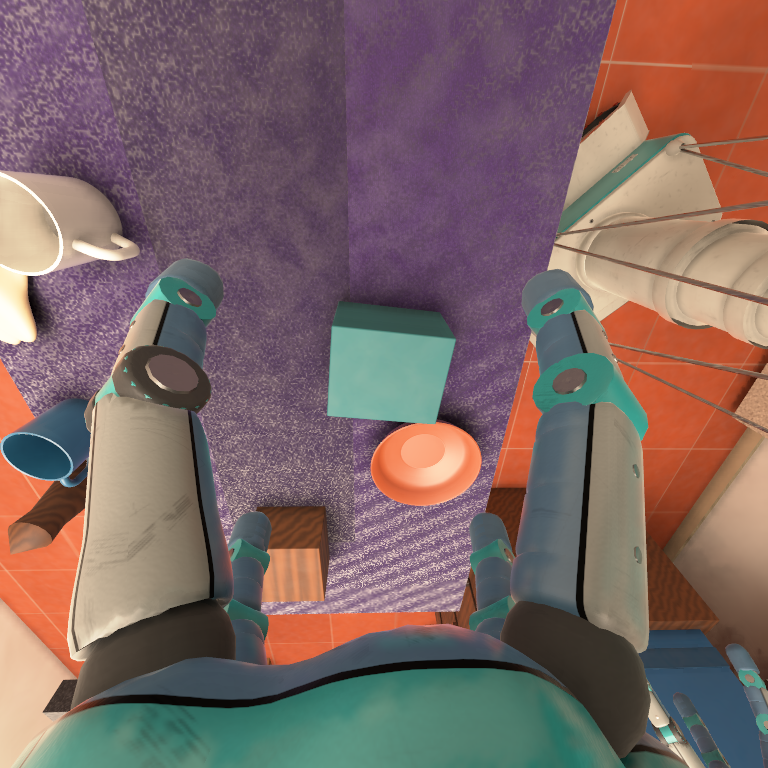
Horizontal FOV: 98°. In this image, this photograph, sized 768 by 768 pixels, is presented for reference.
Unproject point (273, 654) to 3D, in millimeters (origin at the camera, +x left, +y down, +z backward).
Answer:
(728, 1781, -2197)

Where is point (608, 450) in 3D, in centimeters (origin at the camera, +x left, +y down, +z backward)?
(-3.4, 1.0, -5.0)

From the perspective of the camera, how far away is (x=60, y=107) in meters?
0.34

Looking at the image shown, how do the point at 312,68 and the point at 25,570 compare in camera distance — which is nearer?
the point at 312,68

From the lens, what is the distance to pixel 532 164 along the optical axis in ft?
1.25

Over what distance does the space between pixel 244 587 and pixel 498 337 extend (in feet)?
1.47

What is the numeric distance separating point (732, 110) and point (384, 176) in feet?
3.67

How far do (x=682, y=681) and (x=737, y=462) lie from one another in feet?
3.11

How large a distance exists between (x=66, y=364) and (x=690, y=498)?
7.459 ft

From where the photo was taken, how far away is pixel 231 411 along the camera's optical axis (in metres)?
0.53

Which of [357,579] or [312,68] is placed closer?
[312,68]

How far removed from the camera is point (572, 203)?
0.83 m

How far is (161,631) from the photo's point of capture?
0.04 m

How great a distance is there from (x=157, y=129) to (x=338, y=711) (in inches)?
19.70

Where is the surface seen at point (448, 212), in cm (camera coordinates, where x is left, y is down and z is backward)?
(-7.8, -20.6, -40.2)

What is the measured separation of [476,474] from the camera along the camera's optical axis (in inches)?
21.74

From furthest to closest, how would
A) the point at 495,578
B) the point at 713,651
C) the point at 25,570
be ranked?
the point at 25,570
the point at 713,651
the point at 495,578

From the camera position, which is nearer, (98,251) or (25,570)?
(98,251)

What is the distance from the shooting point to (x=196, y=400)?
0.198 ft

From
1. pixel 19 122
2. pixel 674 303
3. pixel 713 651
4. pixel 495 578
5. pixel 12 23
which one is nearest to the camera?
pixel 495 578

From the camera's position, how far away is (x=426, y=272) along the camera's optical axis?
17.13 inches

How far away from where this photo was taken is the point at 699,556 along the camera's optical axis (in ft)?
5.21
